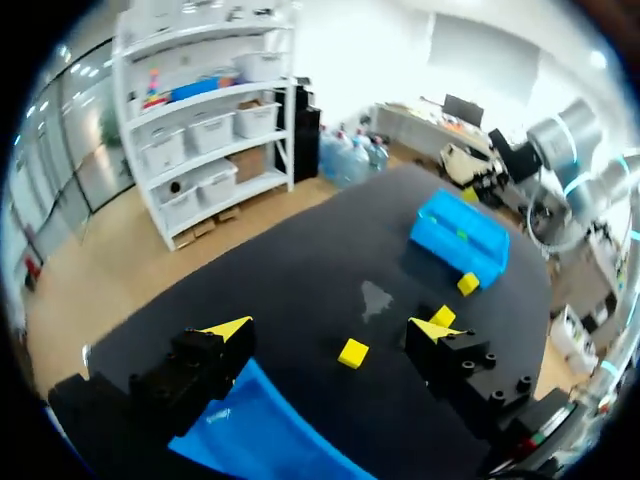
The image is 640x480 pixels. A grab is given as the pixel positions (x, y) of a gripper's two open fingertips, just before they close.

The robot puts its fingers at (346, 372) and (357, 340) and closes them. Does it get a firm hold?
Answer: Yes

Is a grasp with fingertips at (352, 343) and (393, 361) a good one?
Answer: No

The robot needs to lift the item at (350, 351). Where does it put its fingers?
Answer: [[335, 347], [367, 363]]

